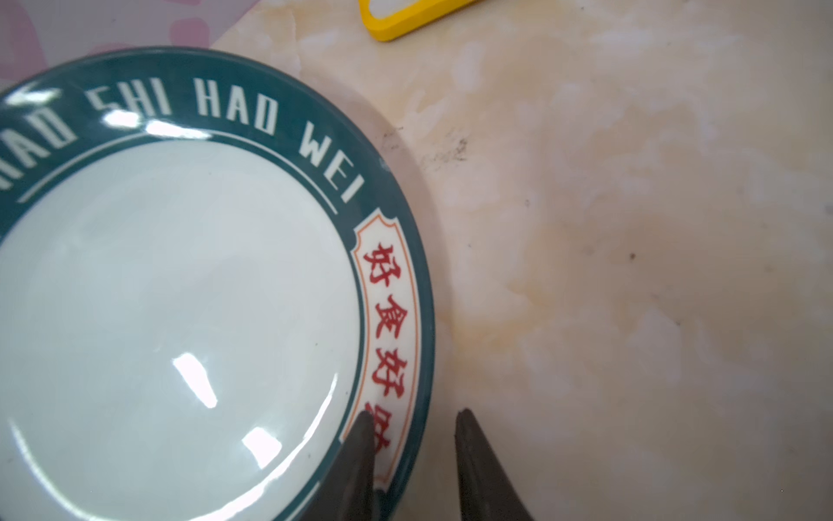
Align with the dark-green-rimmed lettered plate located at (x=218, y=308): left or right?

left

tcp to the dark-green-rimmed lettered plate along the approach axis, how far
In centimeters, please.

3.6

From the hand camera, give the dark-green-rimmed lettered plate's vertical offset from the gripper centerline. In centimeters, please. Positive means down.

-2.0

